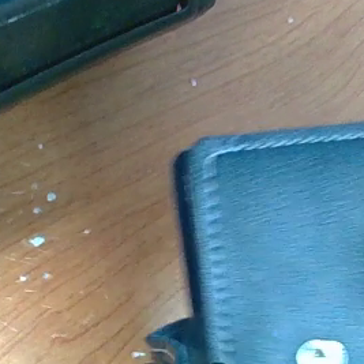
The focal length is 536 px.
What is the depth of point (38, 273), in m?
0.173
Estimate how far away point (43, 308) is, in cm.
17.3
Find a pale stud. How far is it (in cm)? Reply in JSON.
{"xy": [322, 359], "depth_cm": 11.3}
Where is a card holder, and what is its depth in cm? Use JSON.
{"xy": [342, 282], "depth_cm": 11.5}
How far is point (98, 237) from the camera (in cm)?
18.5
